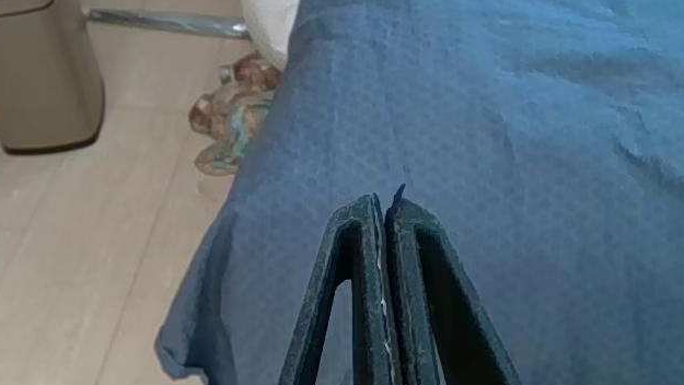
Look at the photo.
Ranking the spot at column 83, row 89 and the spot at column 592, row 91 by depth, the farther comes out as the spot at column 83, row 89.
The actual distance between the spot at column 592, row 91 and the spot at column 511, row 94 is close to 0.046 metres.
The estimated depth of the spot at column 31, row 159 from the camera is 1.227 metres.
